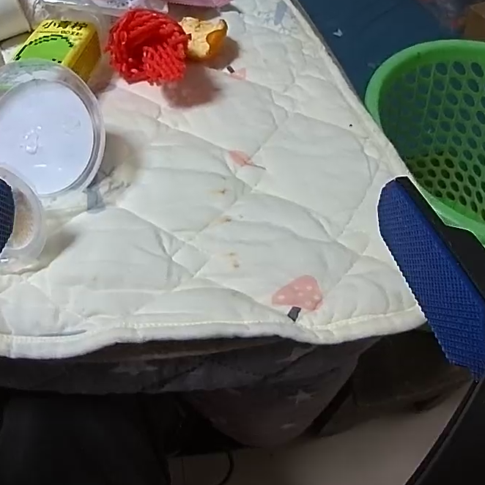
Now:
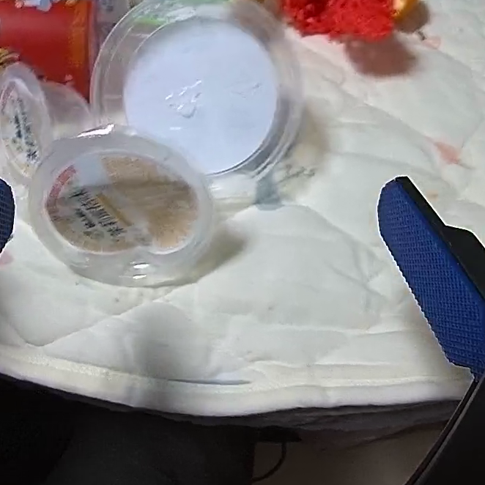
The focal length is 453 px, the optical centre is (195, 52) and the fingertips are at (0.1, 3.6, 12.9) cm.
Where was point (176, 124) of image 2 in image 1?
[25, 160]
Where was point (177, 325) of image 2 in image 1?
[36, 298]
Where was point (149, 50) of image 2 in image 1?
[3, 108]
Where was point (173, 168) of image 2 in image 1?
[21, 190]
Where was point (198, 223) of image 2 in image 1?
[35, 225]
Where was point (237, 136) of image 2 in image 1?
[68, 164]
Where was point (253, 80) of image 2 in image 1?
[75, 122]
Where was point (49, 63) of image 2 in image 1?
out of view
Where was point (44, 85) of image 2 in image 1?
out of view
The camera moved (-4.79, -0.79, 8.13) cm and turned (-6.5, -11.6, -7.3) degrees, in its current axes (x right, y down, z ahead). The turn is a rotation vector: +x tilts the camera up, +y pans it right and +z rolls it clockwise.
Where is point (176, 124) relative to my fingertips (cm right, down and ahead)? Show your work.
Same point in image 1: (25, 160)
Lens distortion: too large to triangulate
Estimated depth ≈ 20.8 cm
Right of the camera = (x − centre x) × depth / focal length = (176 − 195) × 20.8 / 453 = -0.9 cm
Down from the camera = (y − centre y) × depth / focal length = (124 − 52) × 20.8 / 453 = 3.3 cm
Offset = (right, down, depth) − fingertips = (-0.9, 3.3, 20.8) − (0.1, 3.6, 12.9) = (-1.0, -0.3, 7.9) cm
Between the fingers? no
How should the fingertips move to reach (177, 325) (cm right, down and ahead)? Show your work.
Same point in image 1: (36, 298)
Lens distortion: large, but it mostly cancels out here
Without the rotation = (36, 298) rotated by (6.5, 11.6, 7.3) degrees = (115, 210)
Shift in y = 210 − 325 = -115 px
Pixels from centre = 210 − 52 = 158 px
Depth = (focal length × move down − pixels from centre × move ahead) / shift = (453 × (-0.79) − 158 × 8.13) / (-115) = (-357.87 − 1284.54) / (-115) = -1642.41 / (-115) = 14.3 cm
Right of the camera ≈ -0.6 cm
Down from the camera ≈ 9.9 cm
Offset = (right, down, depth) − fingertips = (-0.6, 9.9, 14.3) − (0.1, 3.6, 12.9) = (-0.7, 6.3, 1.4) cm
Between the fingers? no
